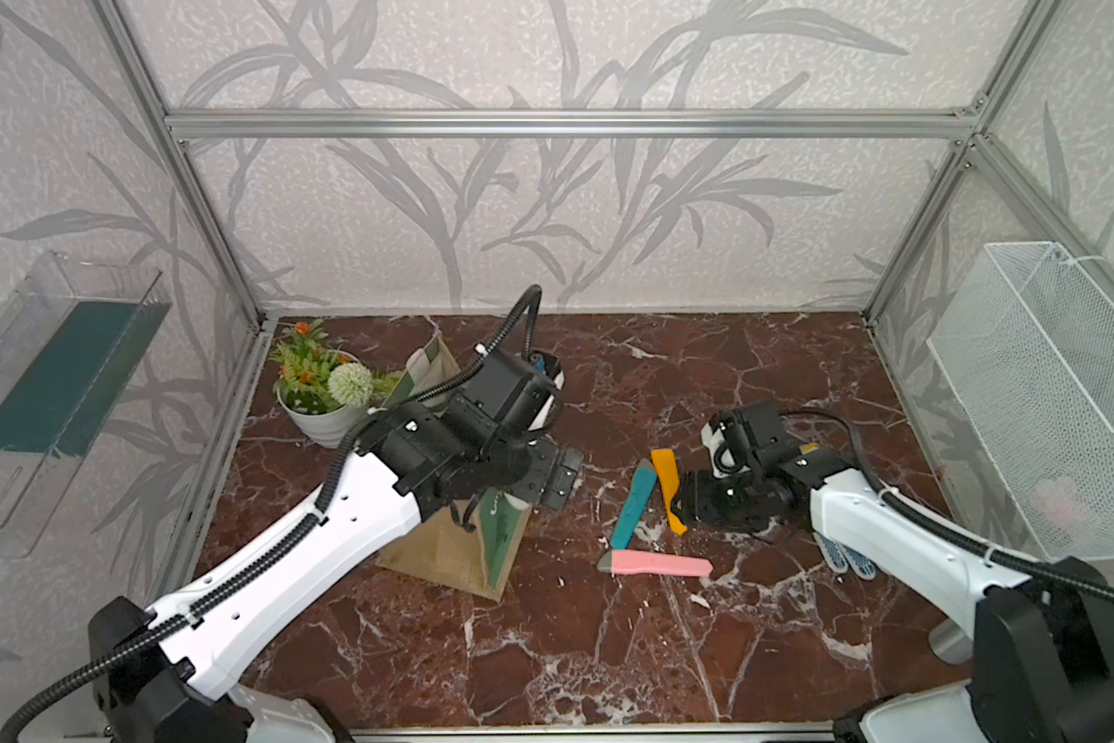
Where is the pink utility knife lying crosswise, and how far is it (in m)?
(613, 560), 0.912 m
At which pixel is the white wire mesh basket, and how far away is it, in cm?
(1095, 436), 64.4 cm
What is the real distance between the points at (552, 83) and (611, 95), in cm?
8.8
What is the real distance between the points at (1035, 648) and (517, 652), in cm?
57.9
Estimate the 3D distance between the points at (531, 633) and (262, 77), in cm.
85.4
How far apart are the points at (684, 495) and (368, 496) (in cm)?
45.8
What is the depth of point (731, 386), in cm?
113.2
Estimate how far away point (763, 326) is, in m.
1.220
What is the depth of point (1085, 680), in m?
0.454
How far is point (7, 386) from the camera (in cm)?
70.3
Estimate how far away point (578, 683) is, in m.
0.823
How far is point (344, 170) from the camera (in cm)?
104.0
